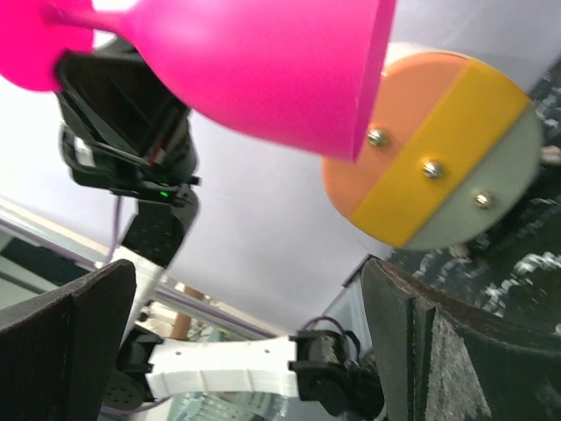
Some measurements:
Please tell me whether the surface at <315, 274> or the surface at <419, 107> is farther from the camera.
That would be the surface at <315, 274>.
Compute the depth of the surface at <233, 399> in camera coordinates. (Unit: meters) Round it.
0.79 meters, roughly.
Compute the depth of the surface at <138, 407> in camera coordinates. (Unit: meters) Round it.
Roughly 0.48 meters from the viewpoint.
